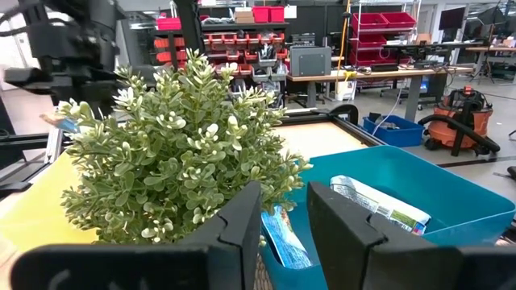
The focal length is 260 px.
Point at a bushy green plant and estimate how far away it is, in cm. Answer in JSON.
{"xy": [165, 164], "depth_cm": 16.0}
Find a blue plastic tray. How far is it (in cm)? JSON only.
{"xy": [472, 213], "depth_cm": 29.8}
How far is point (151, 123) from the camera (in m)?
0.161
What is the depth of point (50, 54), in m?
0.301
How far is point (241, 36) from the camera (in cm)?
197.9
